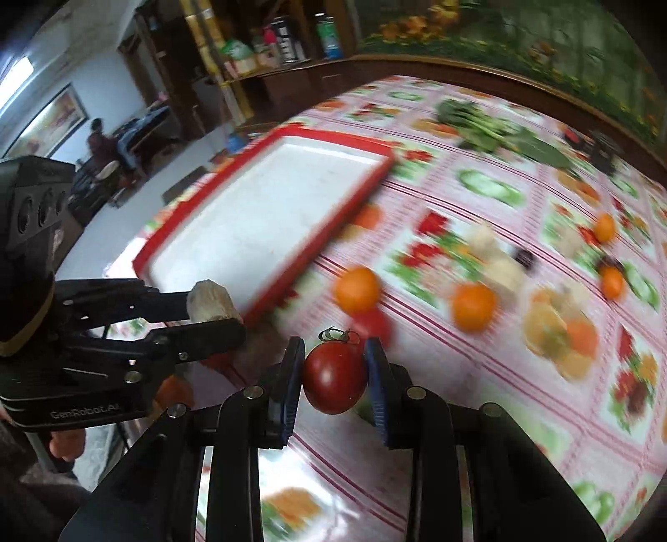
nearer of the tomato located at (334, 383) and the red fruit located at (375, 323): tomato
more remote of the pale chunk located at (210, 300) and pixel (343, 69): pixel (343, 69)
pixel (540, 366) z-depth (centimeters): 13.3
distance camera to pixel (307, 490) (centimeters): 12.3
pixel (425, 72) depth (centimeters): 86.9
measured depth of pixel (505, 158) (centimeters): 26.0
